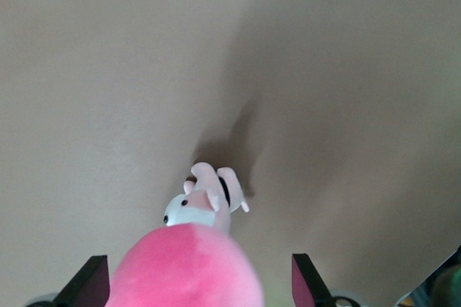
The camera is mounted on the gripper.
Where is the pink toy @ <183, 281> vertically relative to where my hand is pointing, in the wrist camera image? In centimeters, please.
down 3
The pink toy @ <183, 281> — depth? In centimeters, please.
21
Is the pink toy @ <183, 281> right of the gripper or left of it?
left
